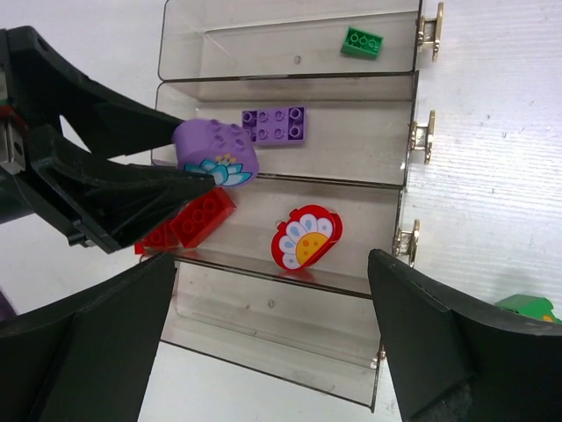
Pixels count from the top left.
(1) Still short of the purple brick near <270, 127> after the jaws advance 8cm straight ahead?
Solution: yes
(2) how far is the purple brick near <270, 127> off the gripper centerline, left or right? Answer in centimeters.
Solution: left: 0.6cm
